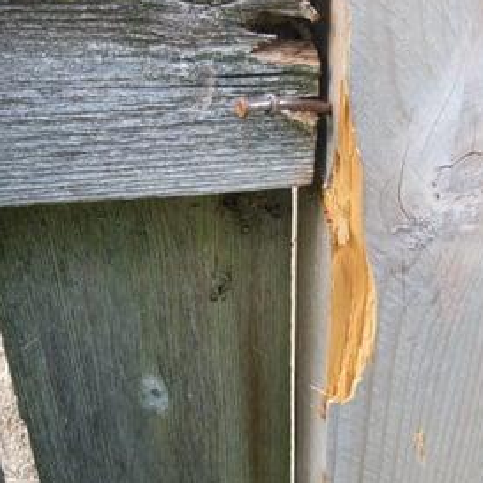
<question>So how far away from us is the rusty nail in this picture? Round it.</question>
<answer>32 centimetres.</answer>
